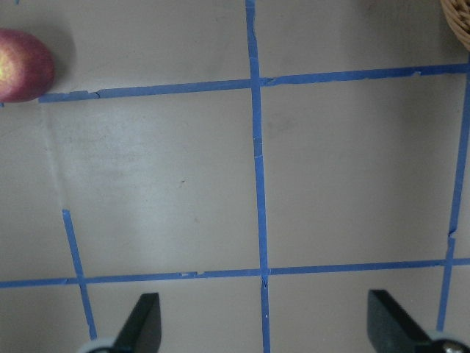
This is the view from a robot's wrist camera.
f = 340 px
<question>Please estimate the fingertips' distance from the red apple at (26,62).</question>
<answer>The distance from the fingertips to the red apple at (26,62) is 32.0 cm.</answer>
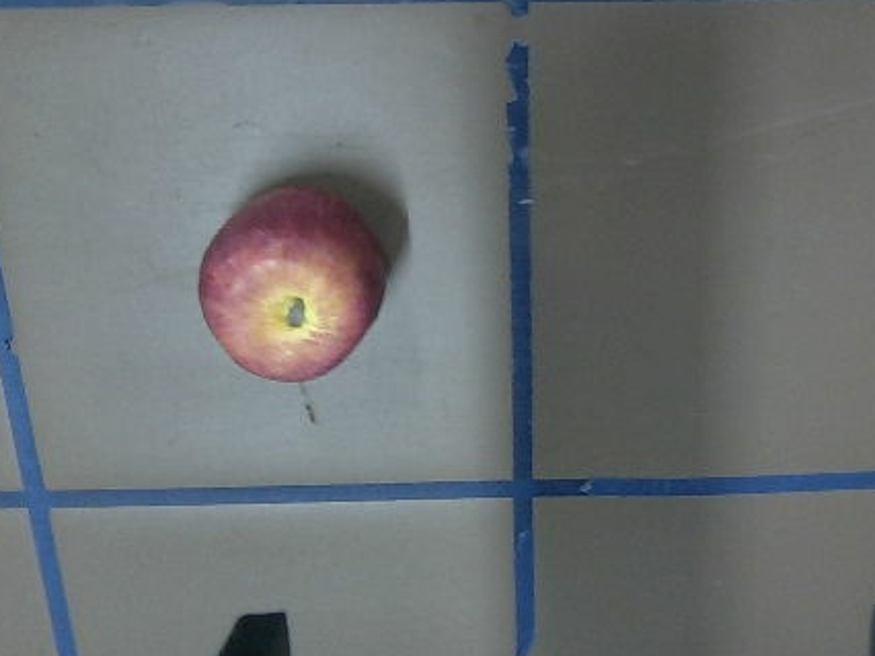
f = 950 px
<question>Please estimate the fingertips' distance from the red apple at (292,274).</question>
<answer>The distance from the fingertips to the red apple at (292,274) is 23.6 cm.</answer>
